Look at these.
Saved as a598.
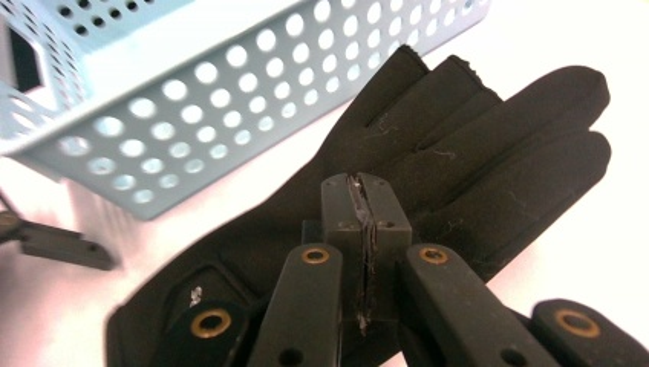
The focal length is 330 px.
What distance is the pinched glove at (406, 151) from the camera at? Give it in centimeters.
17.8 centimetres
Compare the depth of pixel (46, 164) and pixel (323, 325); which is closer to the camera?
pixel (323, 325)
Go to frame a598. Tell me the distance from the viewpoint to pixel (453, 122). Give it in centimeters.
17.8 centimetres
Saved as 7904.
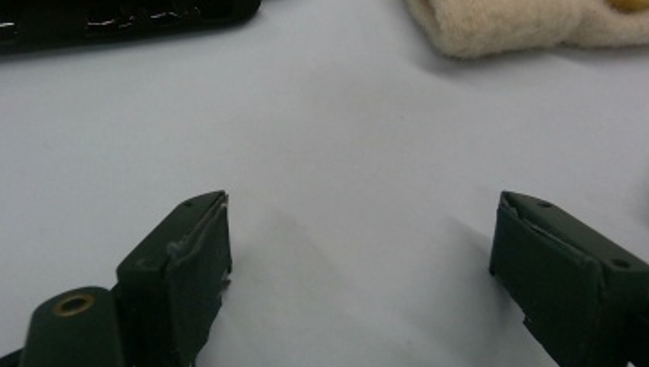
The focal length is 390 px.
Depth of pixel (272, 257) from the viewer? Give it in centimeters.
10.8 centimetres
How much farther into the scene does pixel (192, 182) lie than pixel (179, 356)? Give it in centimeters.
6.0 centimetres
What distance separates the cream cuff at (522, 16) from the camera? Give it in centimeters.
13.0 centimetres
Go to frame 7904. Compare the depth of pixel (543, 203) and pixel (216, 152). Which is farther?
pixel (216, 152)
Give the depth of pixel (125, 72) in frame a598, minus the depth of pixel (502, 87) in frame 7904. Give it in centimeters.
11.9 centimetres
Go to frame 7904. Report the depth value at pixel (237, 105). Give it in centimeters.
13.7 centimetres
